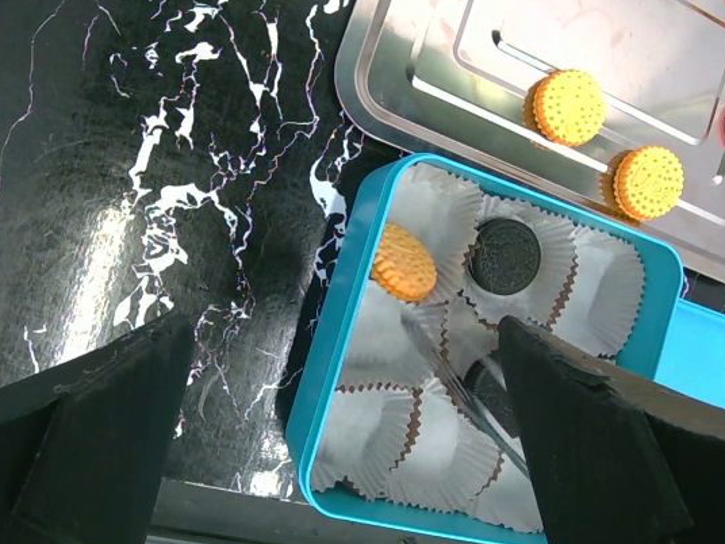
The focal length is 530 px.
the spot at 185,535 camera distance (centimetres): 30.5
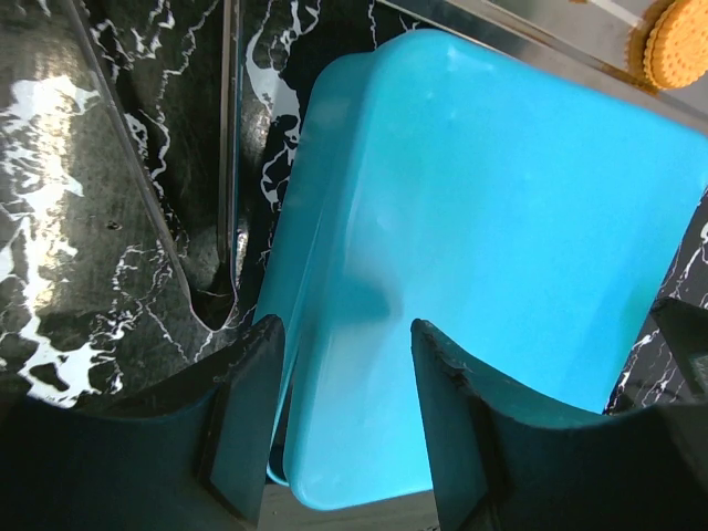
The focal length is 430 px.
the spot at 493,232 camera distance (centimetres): 16.4
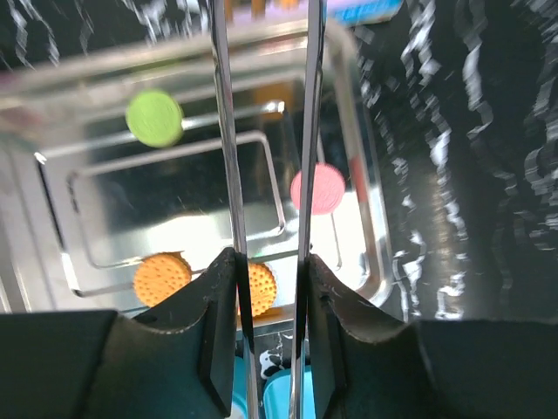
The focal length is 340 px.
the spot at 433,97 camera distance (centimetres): 28.9
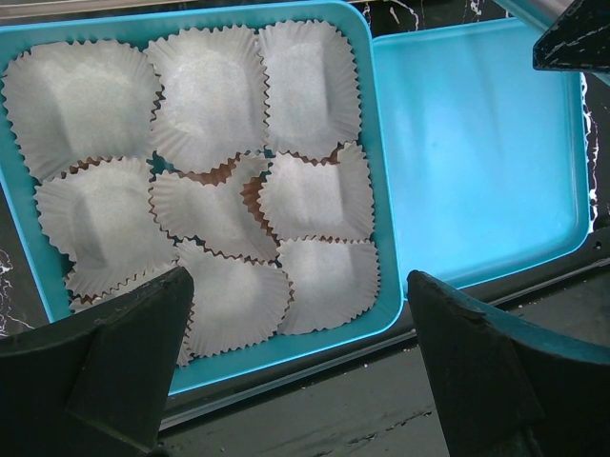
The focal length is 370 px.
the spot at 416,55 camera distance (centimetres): 25.5
